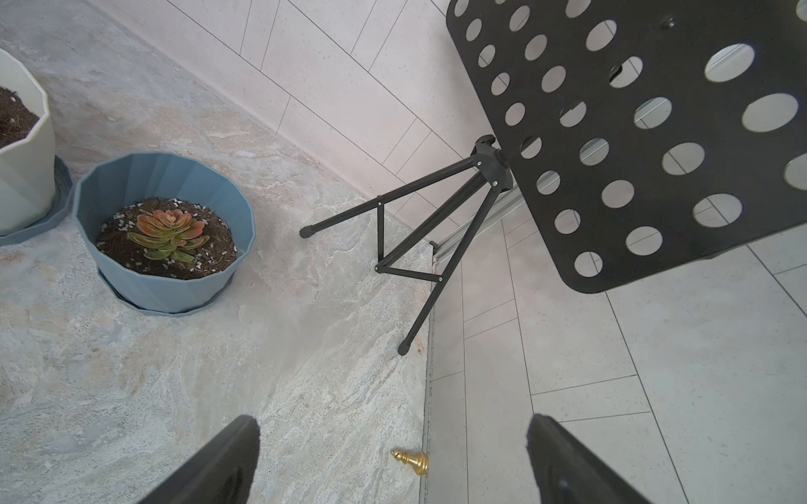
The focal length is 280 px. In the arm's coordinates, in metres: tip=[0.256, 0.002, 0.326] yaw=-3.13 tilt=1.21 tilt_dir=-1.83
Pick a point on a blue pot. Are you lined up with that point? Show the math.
Blue pot: at (164, 284)
Spot straight below the gripper: (222, 477)
Offset right in the image ≈ -0.110 m
Offset up in the image ≈ 0.122 m
Image right, in the arm's axes = (cos(yaw), sin(yaw)) = (cos(-3.13), sin(-3.13)) = (-1.000, -0.012)
Image up, in the arm's axes = (-sin(yaw), cos(yaw)) = (0.012, -1.000)
Move = offset right · image right + offset up · image up = -0.110 · (-1.000, -0.012) + 0.122 · (0.012, -1.000) = (0.111, -0.121) m
Goal = tip + move = (0.256, 0.002) + (0.111, -0.121) = (0.367, -0.119) m
Length of the move = √(0.111² + (-0.121)²) = 0.164 m
Lined up (within 0.02 m)? 0.164 ≥ 0.02, so no
